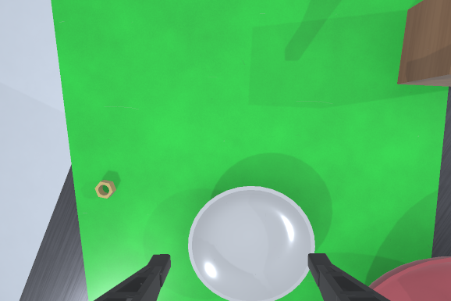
Which vertical adjustment, up or down in the camera picture, aims the jaws straight at the cube? Up.
Which vertical adjustment, up or down in the camera picture, aims the jaws straight at the bowl at column 438, row 295? Down.
Which vertical adjustment, up or down in the camera picture, aims the jaws straight at the nut? Up.
